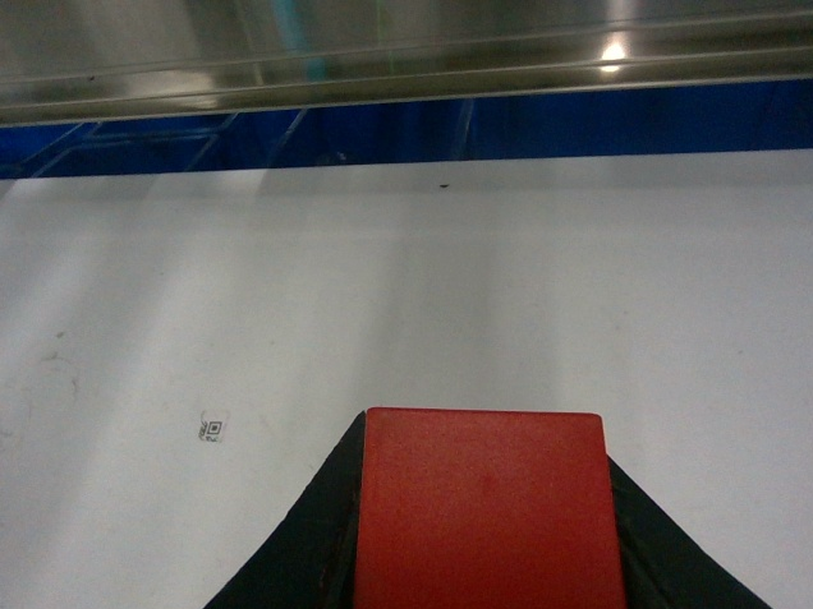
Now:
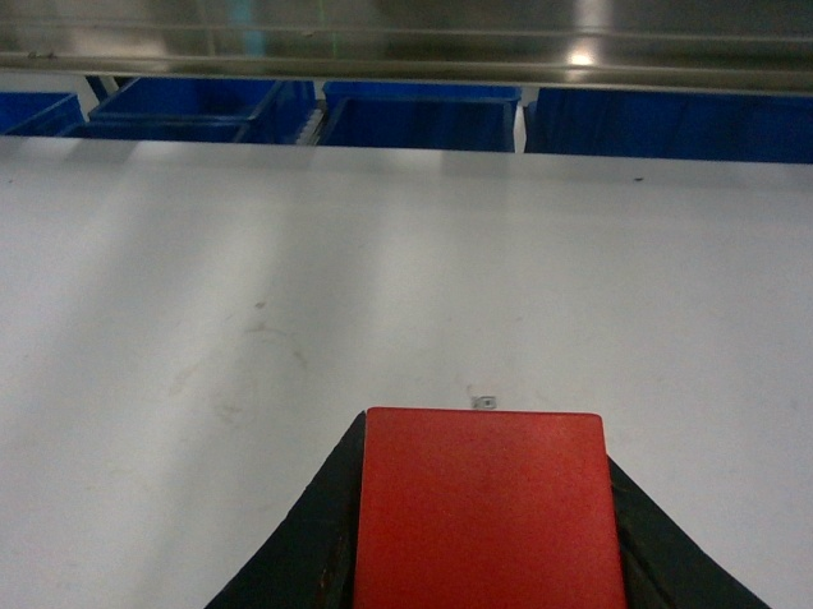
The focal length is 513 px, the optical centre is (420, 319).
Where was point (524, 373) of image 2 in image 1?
[259, 403]
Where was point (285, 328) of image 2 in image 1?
[70, 361]
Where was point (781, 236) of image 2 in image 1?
[578, 242]
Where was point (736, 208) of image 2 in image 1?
[542, 212]
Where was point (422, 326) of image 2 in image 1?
[186, 355]
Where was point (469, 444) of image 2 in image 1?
moved
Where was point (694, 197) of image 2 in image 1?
[501, 201]
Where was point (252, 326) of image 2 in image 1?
[44, 359]
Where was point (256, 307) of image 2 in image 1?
[57, 336]
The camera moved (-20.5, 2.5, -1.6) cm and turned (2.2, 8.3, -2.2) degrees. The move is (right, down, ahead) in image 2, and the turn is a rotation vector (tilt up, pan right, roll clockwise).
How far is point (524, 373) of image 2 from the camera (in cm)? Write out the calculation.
Match in image 1: (259, 403)
Lens distortion: small
Corrected for the turn = (259, 403) rotated by (-2.2, -8.3, 2.2) degrees = (168, 421)
Disparity in x = 168 - 524 = -356 px
Pixels from centre = 168 - 420 = -252 px
Depth = (focal length · move right - pixels from centre · move ahead) / disparity = (513 · (-20.5) - (-252) · (-1.6)) / (-356) = (-10516.5 - 403.2) / (-356) = -10919.7 / (-356) = 30.7 cm
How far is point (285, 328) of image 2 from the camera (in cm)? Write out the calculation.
Match in image 1: (70, 361)
Lens distortion: small
Corrected for the turn = (70, 361) rotated by (-2.2, -8.3, 2.2) degrees = (-55, 371)
Disparity in x = -55 - 285 = -340 px
Pixels from centre = -55 - 420 = -475 px
Depth = (focal length · move right - pixels from centre · move ahead) / disparity = (513 · (-20.5) - (-475) · (-1.6)) / (-340) = (-10516.5 - 760) / (-340) = -11276.5 / (-340) = 33.2 cm
